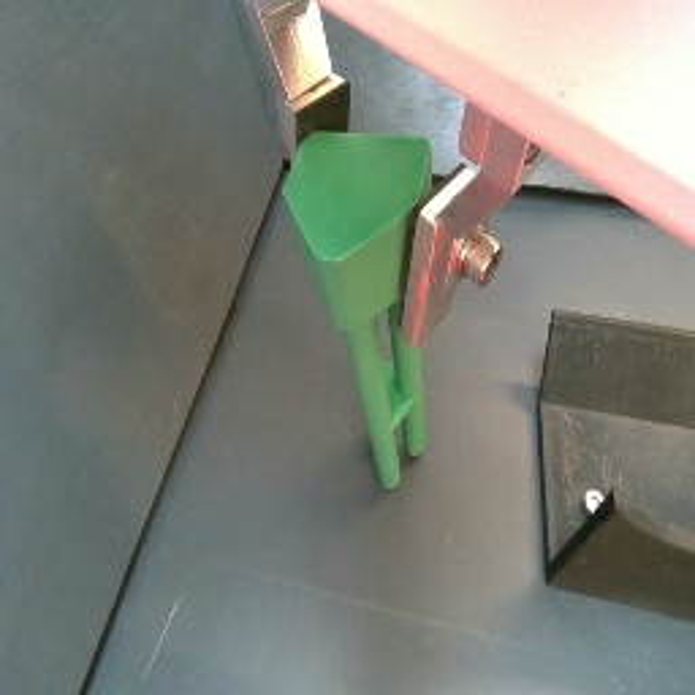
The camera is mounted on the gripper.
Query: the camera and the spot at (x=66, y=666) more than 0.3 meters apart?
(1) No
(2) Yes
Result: (1) No
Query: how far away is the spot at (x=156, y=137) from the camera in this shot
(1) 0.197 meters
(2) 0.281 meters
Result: (2) 0.281 meters
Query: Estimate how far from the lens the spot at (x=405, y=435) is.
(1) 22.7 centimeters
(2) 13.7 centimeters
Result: (1) 22.7 centimeters
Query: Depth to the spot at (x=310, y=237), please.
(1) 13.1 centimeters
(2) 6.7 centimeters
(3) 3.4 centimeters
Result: (1) 13.1 centimeters
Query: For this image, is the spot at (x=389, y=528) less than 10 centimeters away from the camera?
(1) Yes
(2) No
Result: (2) No
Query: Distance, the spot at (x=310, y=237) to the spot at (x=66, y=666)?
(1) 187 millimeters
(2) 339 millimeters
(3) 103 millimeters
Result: (1) 187 millimeters
